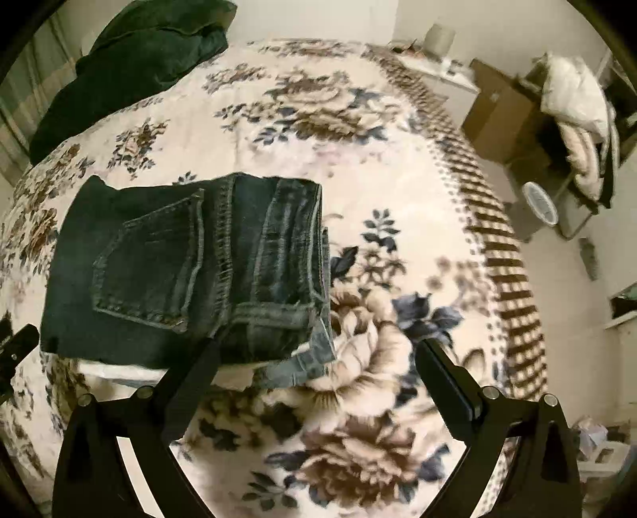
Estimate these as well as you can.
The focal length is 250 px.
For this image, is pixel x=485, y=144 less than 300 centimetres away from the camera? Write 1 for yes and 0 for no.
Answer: 1
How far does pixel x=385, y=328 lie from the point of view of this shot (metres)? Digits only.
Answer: 0.282
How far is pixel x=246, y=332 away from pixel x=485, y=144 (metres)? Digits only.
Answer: 1.644
